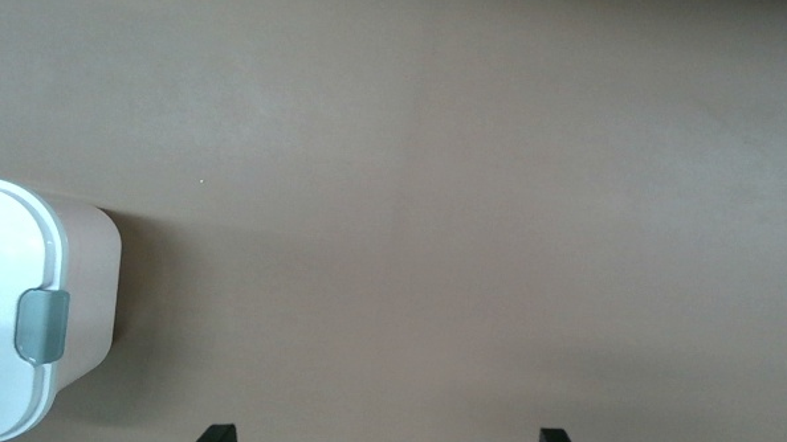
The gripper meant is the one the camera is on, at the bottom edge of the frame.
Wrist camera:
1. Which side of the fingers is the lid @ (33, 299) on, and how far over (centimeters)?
Left: 32.7 cm.
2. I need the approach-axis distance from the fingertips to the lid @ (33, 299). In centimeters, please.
Approximately 27.9 cm.
